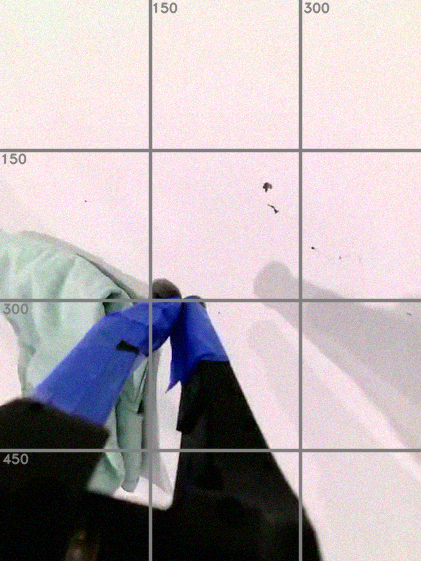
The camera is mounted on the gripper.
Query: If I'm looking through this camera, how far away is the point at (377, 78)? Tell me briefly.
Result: Roughly 95 millimeters.
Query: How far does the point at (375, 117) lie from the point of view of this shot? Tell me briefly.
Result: 98 millimeters.
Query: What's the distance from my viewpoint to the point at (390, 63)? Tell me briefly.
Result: About 91 millimeters from the camera.
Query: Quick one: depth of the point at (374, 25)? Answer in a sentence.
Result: Its depth is about 92 millimeters.
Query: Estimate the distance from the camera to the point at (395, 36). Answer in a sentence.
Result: The point at (395, 36) sits about 89 millimeters away.
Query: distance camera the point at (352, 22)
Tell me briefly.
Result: Around 96 millimeters.
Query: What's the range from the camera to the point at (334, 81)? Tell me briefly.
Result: Somewhere near 104 millimeters.
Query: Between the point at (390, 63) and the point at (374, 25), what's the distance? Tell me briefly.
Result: approx 10 millimeters
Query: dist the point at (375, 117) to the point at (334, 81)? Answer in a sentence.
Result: The distance is about 16 millimeters.
